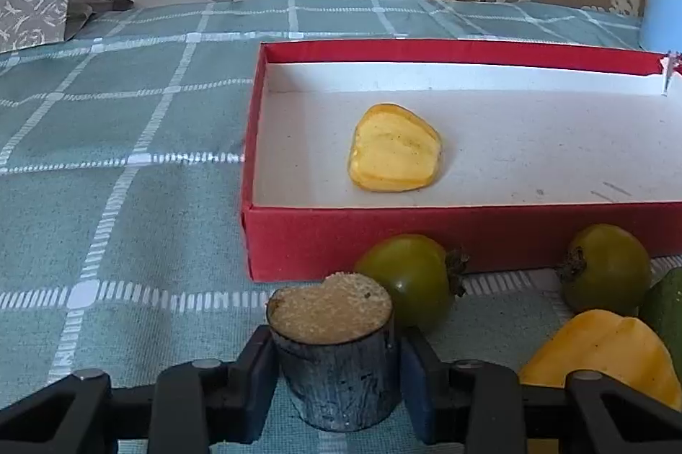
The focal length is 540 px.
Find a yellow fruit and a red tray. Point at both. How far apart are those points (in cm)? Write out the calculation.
Yellow fruit: at (396, 157), depth ≈ 24.0 cm
Red tray: at (377, 232), depth ≈ 18.8 cm
Gap in the image plane ≈ 3.4 cm
Depth gap = 24.0 - 18.8 = 5.2 cm
Straight-line distance = √(gap in the image plane² + depth gap²) = √(3.4² + 5.2²) = 6.2 cm
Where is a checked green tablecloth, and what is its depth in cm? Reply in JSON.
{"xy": [5, 177], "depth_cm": 26.2}
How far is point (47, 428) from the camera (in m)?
0.079
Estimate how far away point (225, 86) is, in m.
0.366
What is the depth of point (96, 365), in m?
0.163
